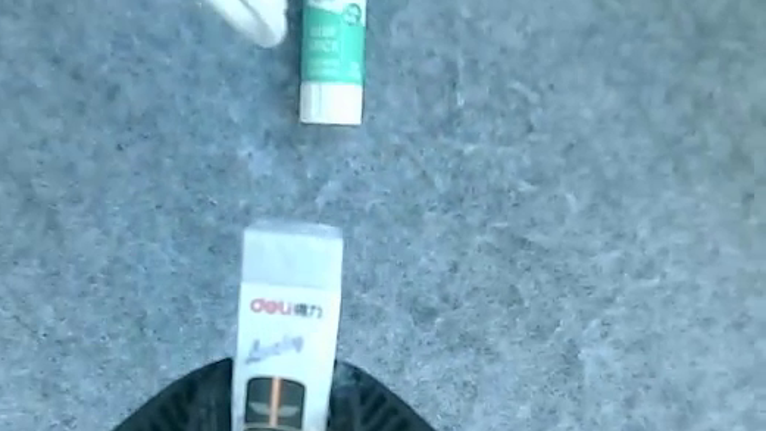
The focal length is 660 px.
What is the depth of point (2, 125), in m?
0.223
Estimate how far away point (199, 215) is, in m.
0.231
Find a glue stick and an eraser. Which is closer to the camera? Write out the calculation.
Glue stick: pixel (335, 16), depth: about 20.6 cm
Eraser: pixel (291, 296), depth: about 11.6 cm
Depths: 11.6 < 20.6
Closer to the camera: eraser
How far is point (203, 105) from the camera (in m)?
0.224
